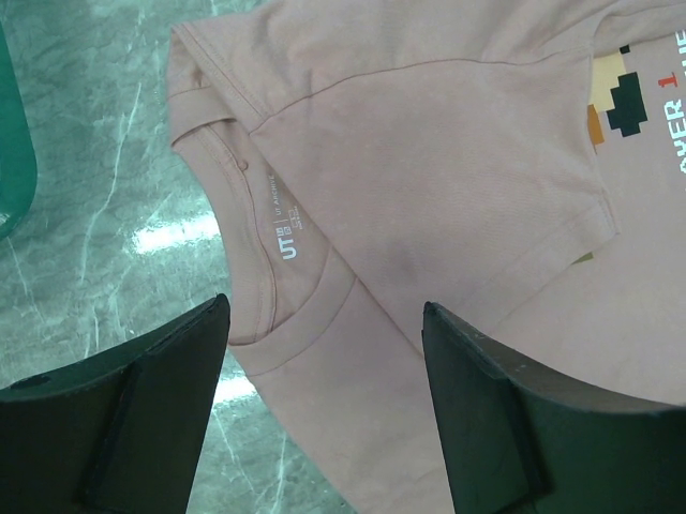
Robot, is the t-shirt at column 393, row 155 under 400 mm from your finger tips? yes
